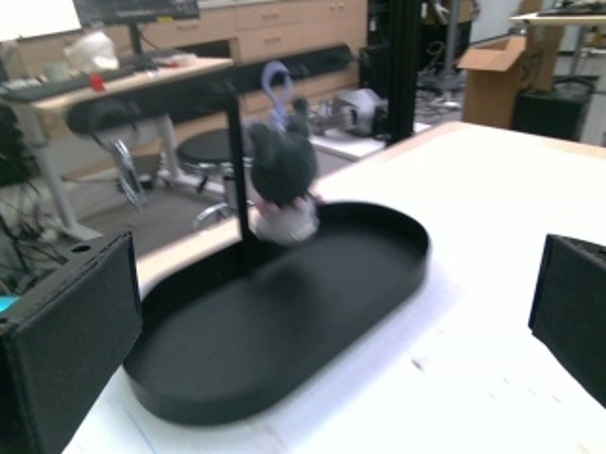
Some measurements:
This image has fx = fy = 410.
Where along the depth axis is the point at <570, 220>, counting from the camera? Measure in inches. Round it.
Roughly 18 inches.
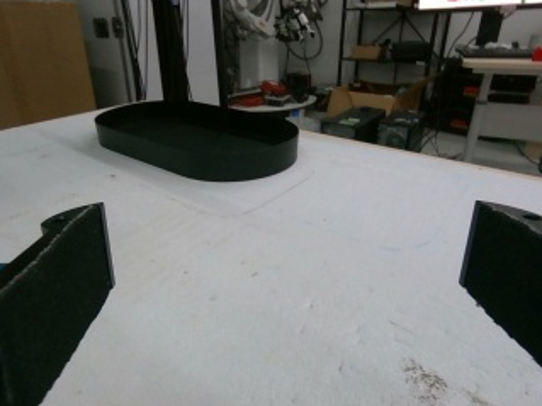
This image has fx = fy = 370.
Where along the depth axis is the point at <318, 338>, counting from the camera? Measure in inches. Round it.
Roughly 7 inches.
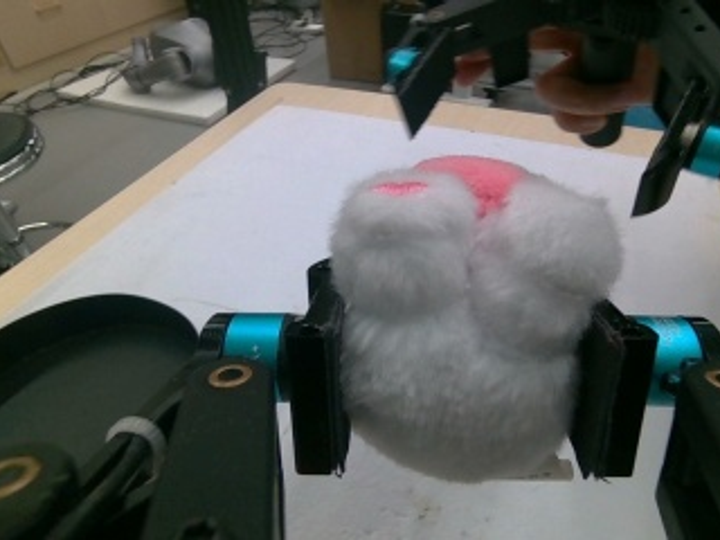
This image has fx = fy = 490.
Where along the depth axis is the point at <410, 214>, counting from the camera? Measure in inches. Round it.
Roughly 3 inches.
